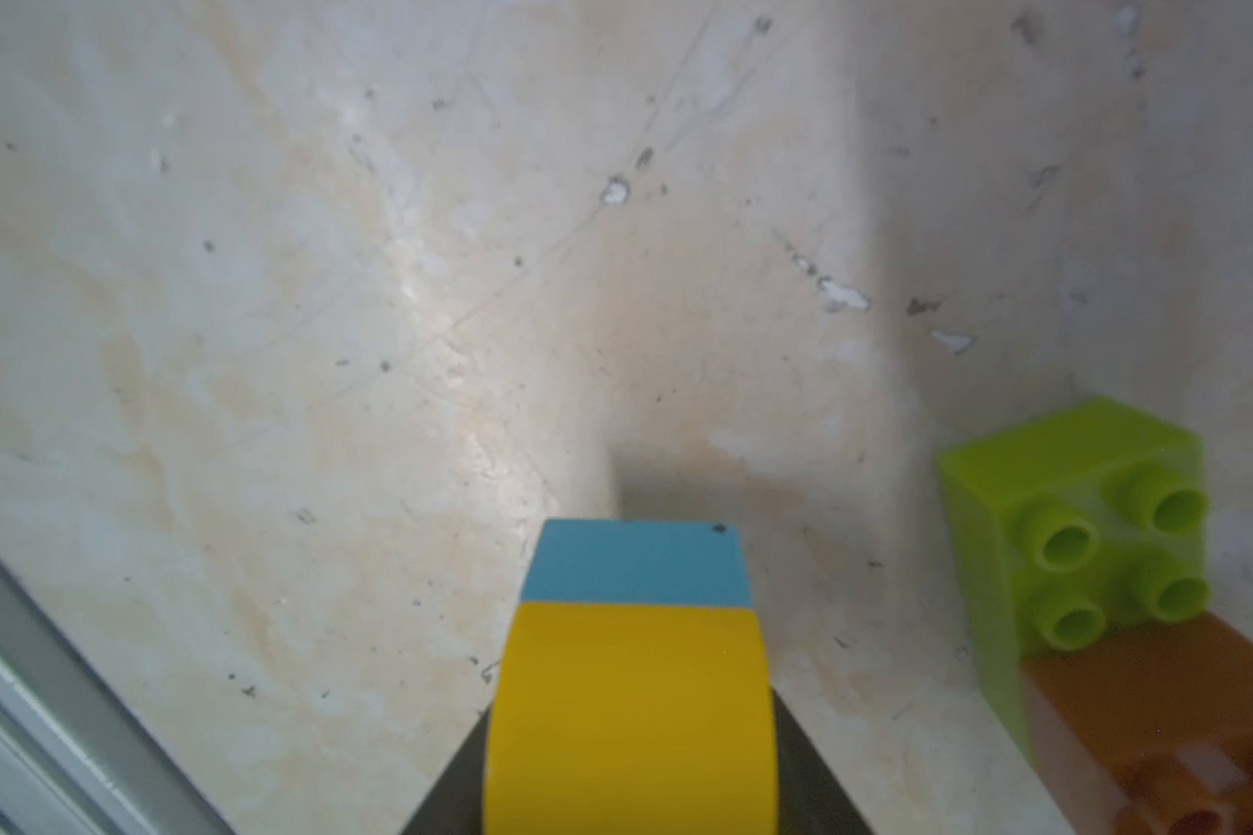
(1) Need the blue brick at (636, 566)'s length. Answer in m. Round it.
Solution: 0.03 m
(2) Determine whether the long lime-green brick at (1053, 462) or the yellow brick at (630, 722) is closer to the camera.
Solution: the yellow brick
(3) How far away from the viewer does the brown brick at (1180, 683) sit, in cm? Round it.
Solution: 8 cm
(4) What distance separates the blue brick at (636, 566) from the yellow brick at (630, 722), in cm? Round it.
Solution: 2 cm
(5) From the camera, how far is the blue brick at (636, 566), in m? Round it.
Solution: 0.08 m
